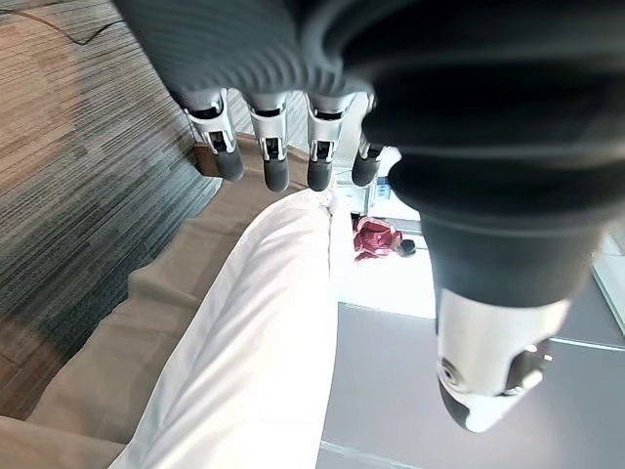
Check which of the spot at 88,398 and the spot at 225,228 is farther from the camera. spot at 225,228
Please report the distance between the lens and the spot at 418,184. Answer in cm. Leave out the unit. 6.8
In this picture, how far from the camera is the spot at 89,447 in cm? Leave out the unit. 38.3
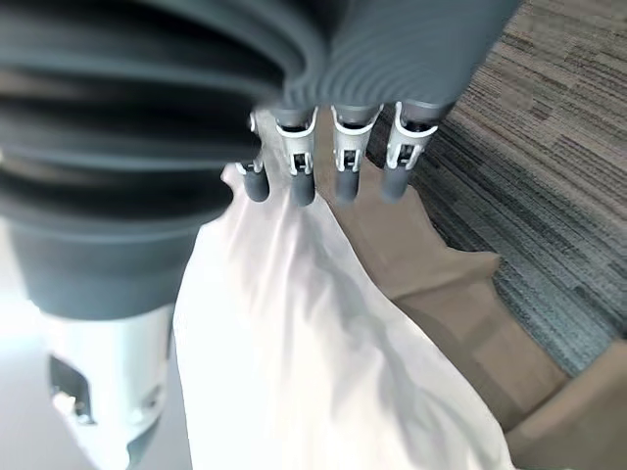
Check which of the spot at 393,359 and the spot at 444,328 is farther from the camera. spot at 444,328
Please report the distance between the lens and the spot at 139,377. Answer in cm. Leave out the unit. 9.8
In this picture, how far from the camera is the spot at 348,69 in cm? Leave out the unit. 7.4
